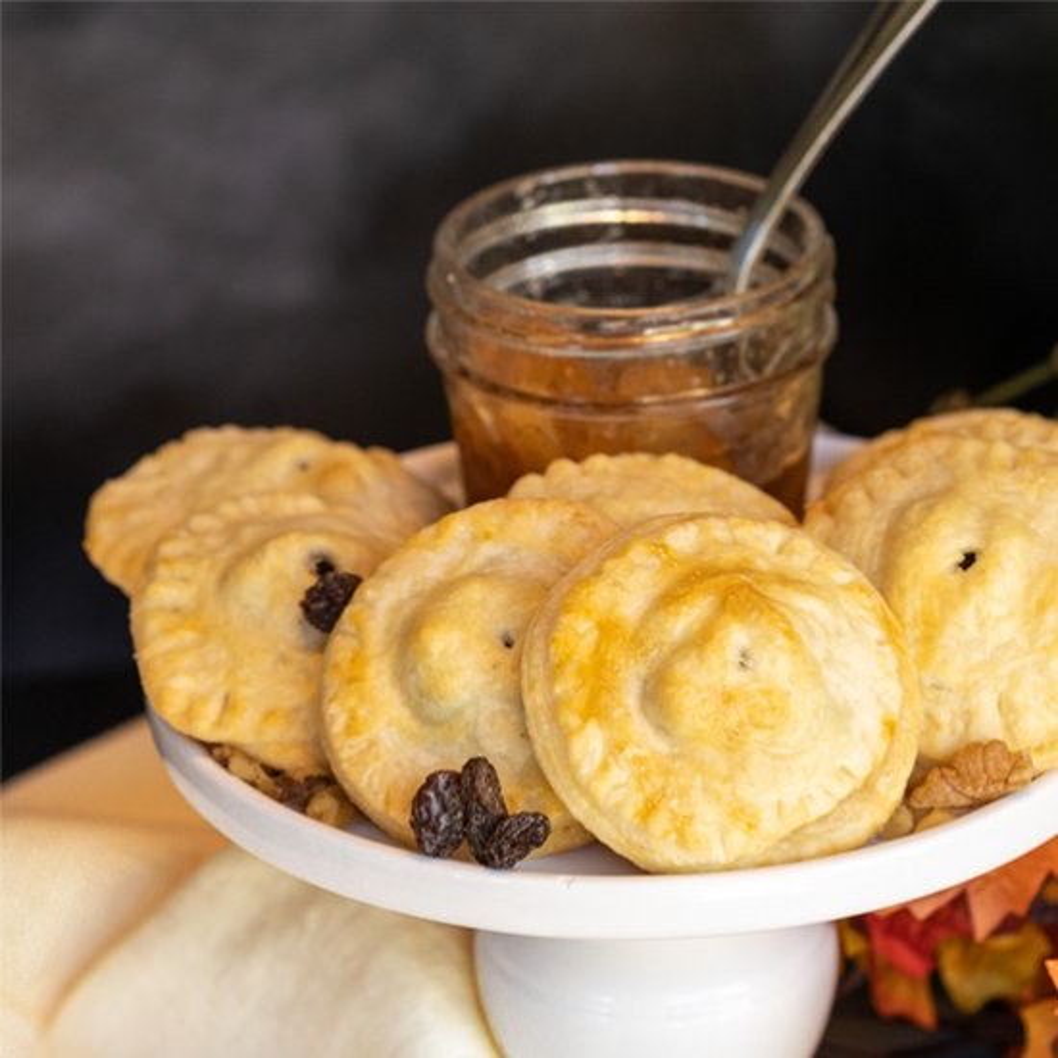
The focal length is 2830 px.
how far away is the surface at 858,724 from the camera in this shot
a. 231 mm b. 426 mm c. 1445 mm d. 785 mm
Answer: b.
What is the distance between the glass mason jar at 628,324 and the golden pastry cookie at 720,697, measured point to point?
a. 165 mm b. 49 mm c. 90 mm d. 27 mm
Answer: c.
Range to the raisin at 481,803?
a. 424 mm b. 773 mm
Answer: a.
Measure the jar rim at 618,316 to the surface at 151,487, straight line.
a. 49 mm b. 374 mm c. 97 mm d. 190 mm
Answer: c.
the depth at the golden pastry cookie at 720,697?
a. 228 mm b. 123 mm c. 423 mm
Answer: c.
